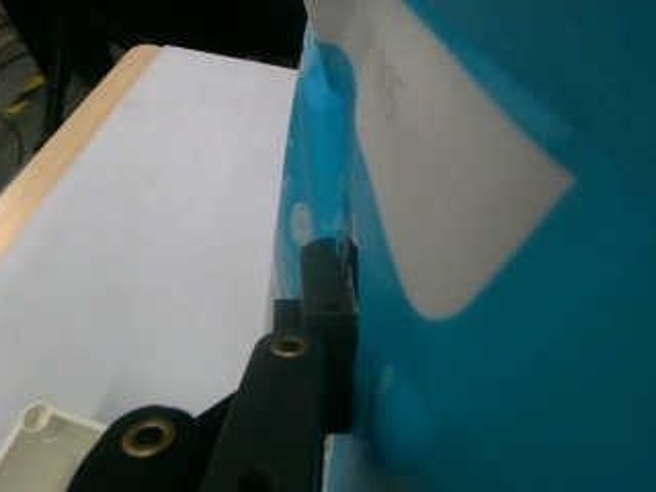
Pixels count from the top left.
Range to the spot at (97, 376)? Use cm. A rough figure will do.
37 centimetres

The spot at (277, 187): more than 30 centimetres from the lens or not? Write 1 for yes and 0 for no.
1

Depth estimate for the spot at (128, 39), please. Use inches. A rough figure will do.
55 inches

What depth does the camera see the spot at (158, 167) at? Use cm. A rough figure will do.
50 centimetres

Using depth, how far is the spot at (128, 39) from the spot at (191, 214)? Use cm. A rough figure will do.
124 centimetres

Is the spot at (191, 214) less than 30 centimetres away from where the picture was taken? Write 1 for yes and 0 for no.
0

